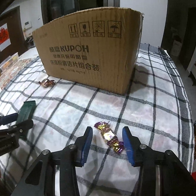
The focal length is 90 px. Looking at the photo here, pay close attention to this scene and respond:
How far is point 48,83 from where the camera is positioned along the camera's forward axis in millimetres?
215

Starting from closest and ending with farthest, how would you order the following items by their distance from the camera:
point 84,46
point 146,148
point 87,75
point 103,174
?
point 146,148 → point 103,174 → point 84,46 → point 87,75

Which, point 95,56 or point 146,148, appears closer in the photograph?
point 146,148

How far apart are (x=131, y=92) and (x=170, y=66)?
236 millimetres

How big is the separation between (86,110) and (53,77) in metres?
0.158

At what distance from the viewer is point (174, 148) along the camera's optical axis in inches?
3.68

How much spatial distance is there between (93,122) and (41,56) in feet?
0.689

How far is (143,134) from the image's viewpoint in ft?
0.397

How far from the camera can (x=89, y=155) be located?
0.363 feet

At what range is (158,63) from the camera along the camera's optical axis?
26.2cm

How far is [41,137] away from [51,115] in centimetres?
4.8

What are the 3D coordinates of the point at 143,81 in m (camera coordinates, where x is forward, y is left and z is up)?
(0.199, -0.106, 0.039)

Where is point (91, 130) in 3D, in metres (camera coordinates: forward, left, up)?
(0.112, 0.009, -0.040)

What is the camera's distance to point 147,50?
350 millimetres

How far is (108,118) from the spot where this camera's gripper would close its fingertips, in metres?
0.024

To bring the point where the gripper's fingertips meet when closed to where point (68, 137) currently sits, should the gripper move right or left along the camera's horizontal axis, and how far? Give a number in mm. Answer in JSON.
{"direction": "left", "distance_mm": 62}

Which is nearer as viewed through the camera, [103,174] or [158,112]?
[103,174]

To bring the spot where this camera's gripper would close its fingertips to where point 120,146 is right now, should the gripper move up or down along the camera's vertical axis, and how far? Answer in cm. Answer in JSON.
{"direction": "down", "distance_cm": 2.0}

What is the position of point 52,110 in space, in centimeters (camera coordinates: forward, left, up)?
(16.9, 9.1, -2.3)

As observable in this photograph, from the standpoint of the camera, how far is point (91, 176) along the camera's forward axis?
89 mm

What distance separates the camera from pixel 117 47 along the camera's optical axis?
0.350 feet

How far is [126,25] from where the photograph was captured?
7.9cm

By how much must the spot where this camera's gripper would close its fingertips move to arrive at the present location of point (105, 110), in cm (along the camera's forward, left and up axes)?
(3.2, 0.2, 2.3)

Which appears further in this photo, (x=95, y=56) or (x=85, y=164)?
(x=95, y=56)

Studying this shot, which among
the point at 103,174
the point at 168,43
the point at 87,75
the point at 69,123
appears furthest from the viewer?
the point at 168,43

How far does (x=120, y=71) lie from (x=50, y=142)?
0.159 meters

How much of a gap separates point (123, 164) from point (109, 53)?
153 millimetres
